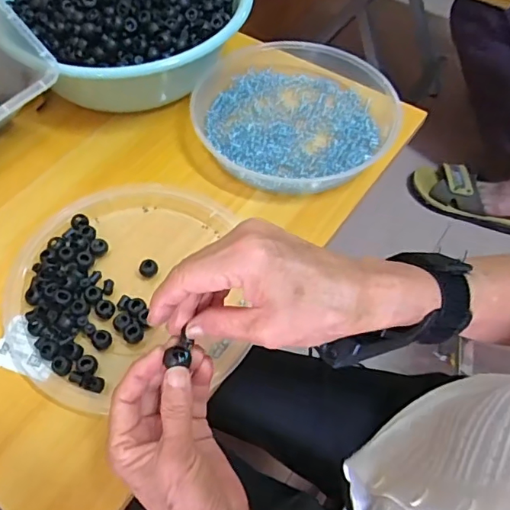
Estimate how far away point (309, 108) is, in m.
0.576
